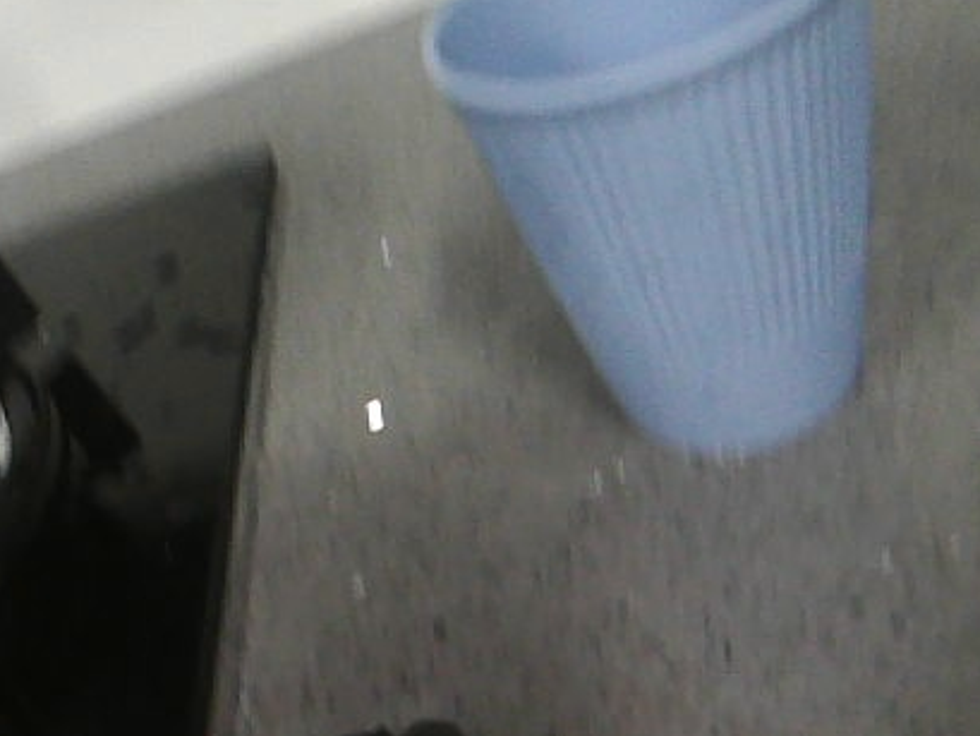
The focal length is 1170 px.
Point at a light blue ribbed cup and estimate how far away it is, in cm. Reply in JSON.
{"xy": [664, 101], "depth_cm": 19.3}
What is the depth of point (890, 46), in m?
0.356
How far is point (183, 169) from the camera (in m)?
0.485
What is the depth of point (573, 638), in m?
0.250
